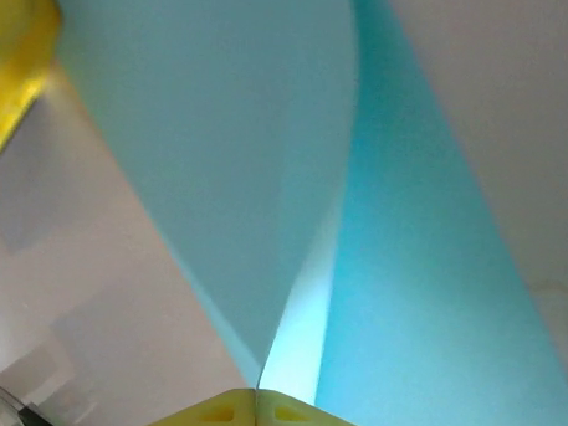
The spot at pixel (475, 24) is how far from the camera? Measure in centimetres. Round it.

7 cm

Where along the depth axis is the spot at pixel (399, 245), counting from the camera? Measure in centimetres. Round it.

10 cm

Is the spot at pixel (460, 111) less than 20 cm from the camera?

Yes

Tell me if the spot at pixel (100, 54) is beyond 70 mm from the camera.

Yes

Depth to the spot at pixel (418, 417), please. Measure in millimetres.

122 mm

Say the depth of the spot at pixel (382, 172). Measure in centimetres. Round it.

10 cm

